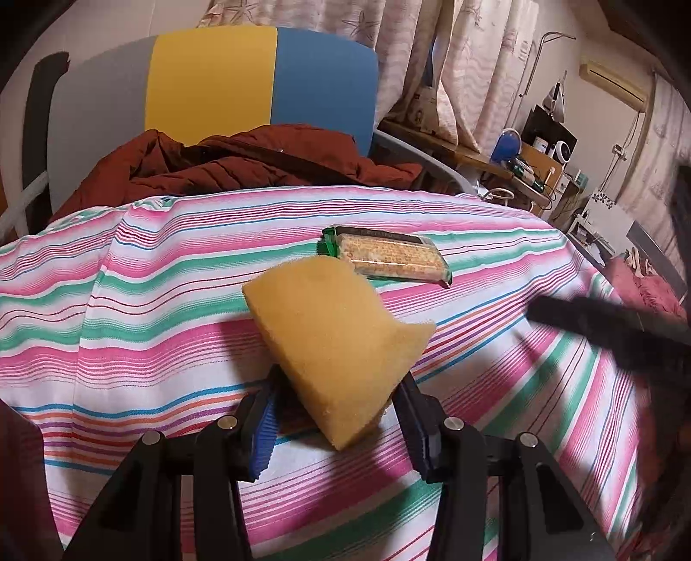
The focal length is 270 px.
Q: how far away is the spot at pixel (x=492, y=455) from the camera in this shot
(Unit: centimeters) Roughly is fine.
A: Around 6cm
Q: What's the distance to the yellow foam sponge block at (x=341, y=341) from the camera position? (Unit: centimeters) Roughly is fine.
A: Around 9cm
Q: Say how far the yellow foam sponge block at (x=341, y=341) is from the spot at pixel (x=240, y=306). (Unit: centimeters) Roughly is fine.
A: Around 8cm
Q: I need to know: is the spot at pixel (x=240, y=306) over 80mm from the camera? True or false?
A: True
